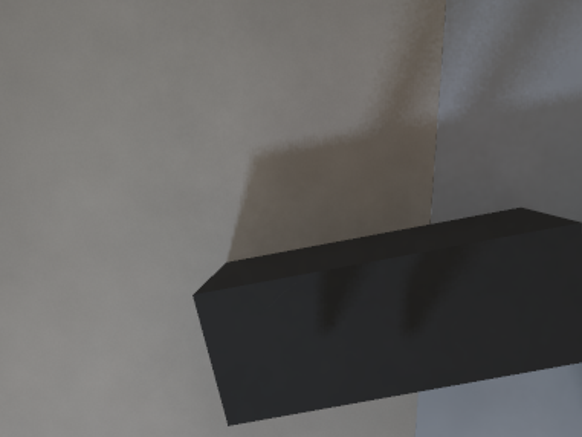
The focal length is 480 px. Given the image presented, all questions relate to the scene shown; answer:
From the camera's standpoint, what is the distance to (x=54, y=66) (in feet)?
0.668

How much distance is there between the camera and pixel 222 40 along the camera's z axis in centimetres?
19.7

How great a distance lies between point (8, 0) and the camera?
0.663 feet

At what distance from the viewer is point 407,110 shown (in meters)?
0.193
